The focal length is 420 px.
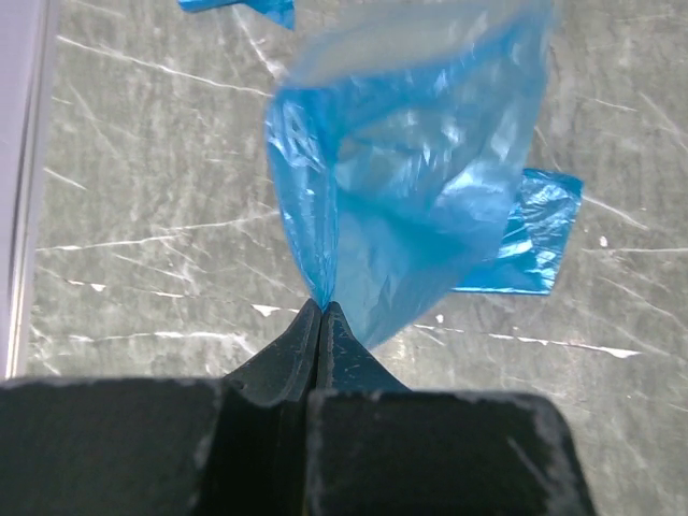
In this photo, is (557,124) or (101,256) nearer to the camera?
(557,124)

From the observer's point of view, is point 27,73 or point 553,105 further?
point 27,73

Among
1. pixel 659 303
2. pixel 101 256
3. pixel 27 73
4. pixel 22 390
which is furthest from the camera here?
pixel 27 73

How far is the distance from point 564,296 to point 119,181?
447 millimetres

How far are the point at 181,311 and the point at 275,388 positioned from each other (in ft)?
1.25

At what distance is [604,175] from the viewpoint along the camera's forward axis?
33.3cm

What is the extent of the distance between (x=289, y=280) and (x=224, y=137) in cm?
15.8

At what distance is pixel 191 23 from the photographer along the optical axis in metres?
0.43

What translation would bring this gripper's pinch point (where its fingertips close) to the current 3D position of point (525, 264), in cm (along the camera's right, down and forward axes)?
(15.5, -1.4, 19.3)

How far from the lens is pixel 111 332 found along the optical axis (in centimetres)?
44.5

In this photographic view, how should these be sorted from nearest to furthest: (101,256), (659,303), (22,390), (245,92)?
(22,390) < (659,303) < (245,92) < (101,256)

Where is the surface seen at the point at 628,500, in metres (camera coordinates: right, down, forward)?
(0.222, 0.186, 0.324)

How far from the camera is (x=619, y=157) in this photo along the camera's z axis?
1.086ft

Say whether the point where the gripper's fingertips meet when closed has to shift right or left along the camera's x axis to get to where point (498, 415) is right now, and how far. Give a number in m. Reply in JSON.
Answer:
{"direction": "right", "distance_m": 0.018}

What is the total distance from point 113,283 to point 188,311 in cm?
9.7

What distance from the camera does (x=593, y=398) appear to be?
0.33 meters

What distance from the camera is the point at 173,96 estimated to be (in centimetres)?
43.4

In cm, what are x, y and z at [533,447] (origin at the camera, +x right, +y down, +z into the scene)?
(1.4, 1.4, 3.1)

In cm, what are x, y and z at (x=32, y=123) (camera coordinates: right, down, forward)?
(-36.0, -16.0, 48.3)

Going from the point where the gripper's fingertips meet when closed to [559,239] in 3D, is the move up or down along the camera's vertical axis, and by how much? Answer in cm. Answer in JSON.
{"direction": "up", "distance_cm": 3.5}

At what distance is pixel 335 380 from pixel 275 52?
40.1cm

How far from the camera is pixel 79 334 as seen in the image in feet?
1.49

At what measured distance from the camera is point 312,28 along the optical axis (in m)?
0.40

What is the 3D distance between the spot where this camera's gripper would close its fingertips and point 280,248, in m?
0.26

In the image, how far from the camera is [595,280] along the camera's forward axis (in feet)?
1.09

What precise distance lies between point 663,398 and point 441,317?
17.7 cm

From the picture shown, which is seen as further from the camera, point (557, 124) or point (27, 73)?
point (27, 73)
